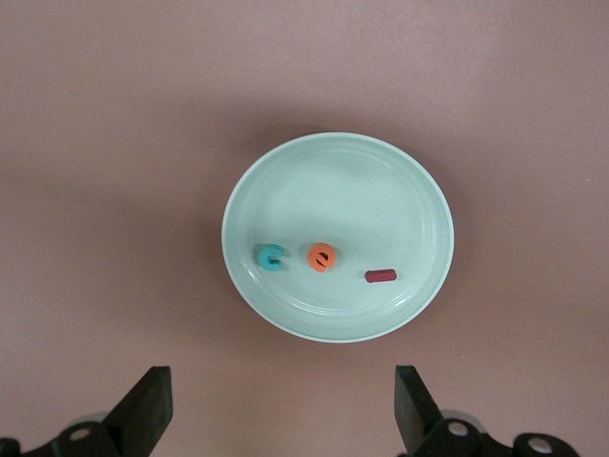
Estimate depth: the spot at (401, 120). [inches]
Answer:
Approximately 12.0 inches.
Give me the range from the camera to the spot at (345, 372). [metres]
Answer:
Approximately 0.407 metres.
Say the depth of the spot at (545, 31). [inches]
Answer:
Approximately 10.7 inches.
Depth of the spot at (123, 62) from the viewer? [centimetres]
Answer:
Approximately 30.5 centimetres.
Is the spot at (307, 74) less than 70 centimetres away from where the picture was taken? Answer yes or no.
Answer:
Yes.
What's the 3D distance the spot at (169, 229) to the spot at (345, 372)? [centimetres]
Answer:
Approximately 23.7 centimetres.
